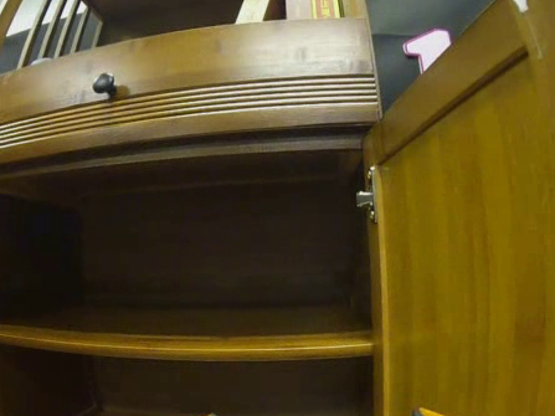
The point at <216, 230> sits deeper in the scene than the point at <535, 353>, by 63.2 cm.
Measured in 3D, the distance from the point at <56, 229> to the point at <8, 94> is 37.5 cm.
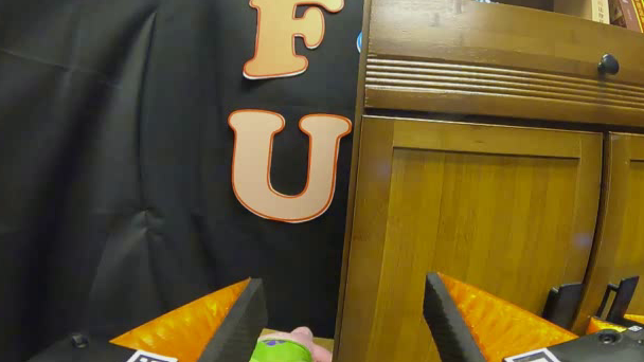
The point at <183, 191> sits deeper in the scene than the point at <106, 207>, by 18.3 cm.
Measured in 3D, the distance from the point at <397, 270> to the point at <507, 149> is 16.5 cm.
